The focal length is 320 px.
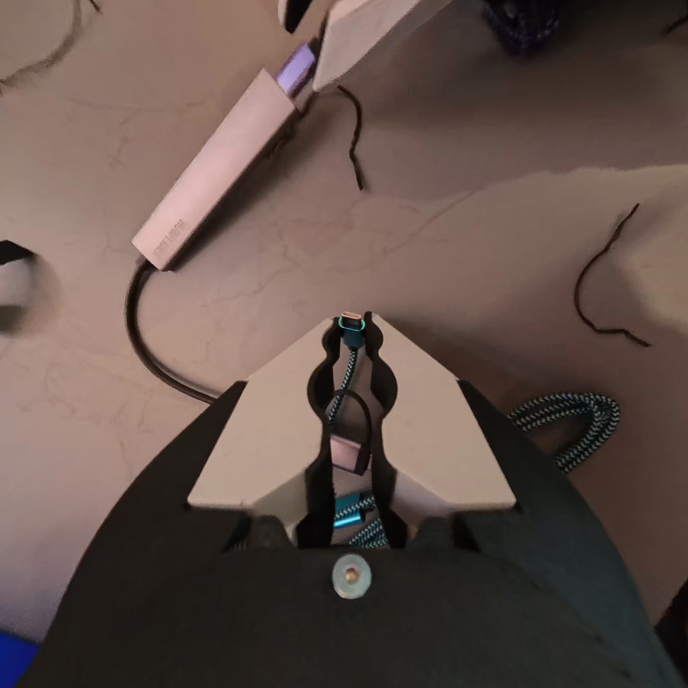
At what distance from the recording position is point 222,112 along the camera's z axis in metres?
0.17

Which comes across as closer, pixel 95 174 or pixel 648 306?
pixel 648 306

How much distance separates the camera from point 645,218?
0.14 metres

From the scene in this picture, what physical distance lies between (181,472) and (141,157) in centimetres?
18.2

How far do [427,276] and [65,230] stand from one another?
7.96 inches

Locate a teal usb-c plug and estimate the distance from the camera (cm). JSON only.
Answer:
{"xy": [352, 325], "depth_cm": 13.9}

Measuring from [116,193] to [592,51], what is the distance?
9.54 inches

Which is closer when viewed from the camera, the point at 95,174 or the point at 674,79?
the point at 674,79

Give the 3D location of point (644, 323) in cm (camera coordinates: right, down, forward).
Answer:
(14.1, -1.0, 14.6)

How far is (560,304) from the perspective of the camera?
15.2 cm

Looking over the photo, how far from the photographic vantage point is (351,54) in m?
0.12

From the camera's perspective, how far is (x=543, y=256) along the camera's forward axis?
0.15 metres

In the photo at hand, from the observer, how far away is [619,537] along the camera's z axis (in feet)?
0.50

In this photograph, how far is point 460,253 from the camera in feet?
0.52

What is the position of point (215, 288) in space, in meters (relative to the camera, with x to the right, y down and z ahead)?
(-0.069, -0.030, 0.178)

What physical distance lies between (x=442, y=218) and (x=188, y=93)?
0.15 metres

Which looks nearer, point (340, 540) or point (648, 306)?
point (648, 306)

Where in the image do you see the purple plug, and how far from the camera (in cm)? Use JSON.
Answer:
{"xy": [295, 69], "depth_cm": 13.7}

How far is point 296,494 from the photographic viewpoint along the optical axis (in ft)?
0.22
